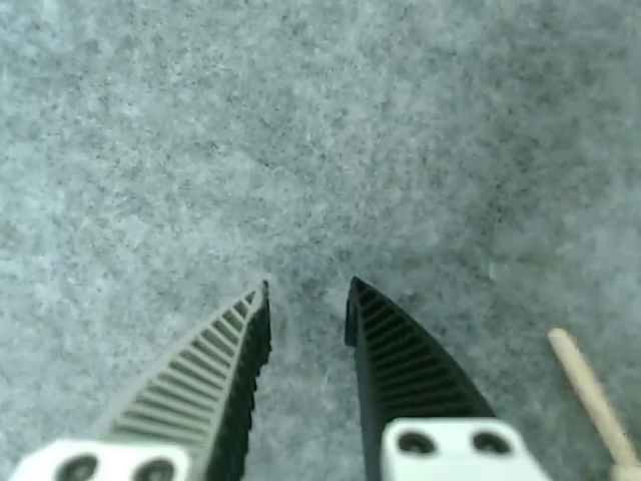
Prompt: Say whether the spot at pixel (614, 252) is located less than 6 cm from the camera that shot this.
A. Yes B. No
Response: B. No

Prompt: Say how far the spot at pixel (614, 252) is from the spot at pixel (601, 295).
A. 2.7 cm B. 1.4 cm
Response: B. 1.4 cm

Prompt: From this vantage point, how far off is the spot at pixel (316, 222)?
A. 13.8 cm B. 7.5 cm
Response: A. 13.8 cm

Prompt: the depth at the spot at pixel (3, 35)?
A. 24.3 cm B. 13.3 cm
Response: B. 13.3 cm

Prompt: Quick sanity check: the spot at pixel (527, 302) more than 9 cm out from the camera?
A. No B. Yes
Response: B. Yes

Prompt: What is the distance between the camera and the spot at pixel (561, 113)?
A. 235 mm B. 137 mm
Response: B. 137 mm

